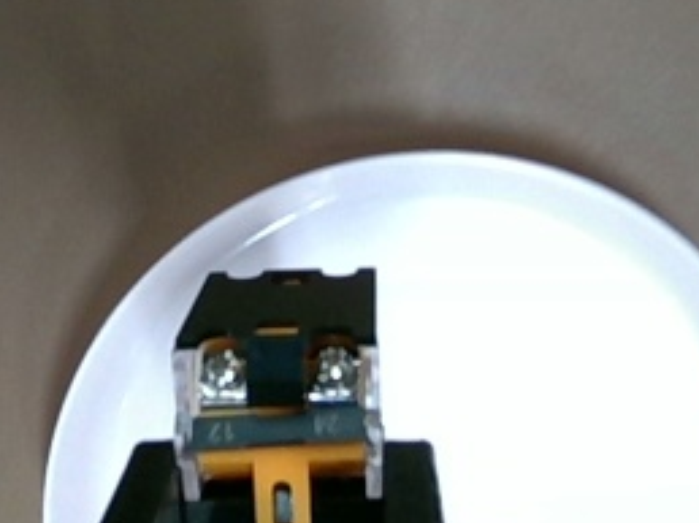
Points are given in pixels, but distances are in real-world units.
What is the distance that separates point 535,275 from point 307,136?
0.065 meters

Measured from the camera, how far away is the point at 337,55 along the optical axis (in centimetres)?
24.7

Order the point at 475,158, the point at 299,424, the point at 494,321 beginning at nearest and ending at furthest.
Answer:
1. the point at 299,424
2. the point at 475,158
3. the point at 494,321

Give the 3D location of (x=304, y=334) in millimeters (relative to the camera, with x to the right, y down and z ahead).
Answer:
(-6, 10, 150)

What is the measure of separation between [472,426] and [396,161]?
0.246 feet

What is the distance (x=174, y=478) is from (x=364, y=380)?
3.0 cm

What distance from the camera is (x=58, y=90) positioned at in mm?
245

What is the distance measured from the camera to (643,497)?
0.917ft

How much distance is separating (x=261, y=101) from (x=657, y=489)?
0.142 m

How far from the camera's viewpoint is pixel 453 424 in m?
0.271

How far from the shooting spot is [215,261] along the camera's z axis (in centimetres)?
24.7

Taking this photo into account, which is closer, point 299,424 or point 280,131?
point 299,424

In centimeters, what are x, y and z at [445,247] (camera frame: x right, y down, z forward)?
(2.3, -0.4, 25.5)

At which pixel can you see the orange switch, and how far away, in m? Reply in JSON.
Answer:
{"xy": [277, 410], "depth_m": 0.149}

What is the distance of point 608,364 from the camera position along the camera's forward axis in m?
0.268

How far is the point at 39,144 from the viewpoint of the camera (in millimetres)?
249

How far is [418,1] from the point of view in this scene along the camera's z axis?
24.4 cm

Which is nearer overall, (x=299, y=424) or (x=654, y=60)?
(x=299, y=424)
